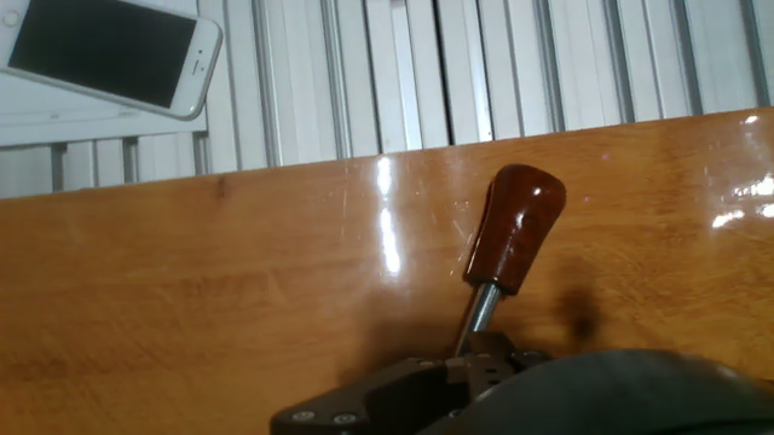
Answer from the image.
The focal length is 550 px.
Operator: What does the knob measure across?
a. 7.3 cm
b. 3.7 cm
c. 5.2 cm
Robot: b. 3.7 cm
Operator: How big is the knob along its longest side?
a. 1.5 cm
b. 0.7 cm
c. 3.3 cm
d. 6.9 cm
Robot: d. 6.9 cm
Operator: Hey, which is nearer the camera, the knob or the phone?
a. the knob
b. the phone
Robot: a. the knob
